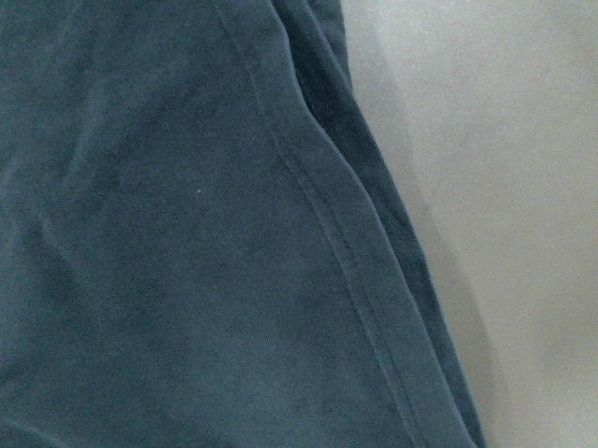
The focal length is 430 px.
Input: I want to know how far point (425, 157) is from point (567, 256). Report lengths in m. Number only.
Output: 0.06
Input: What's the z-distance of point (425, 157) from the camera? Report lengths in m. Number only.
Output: 0.16
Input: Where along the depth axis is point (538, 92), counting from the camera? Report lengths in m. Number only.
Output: 0.15
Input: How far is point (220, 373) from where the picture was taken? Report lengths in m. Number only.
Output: 0.17
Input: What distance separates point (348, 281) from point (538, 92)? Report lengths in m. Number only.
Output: 0.10
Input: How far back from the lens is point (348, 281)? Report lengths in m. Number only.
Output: 0.16
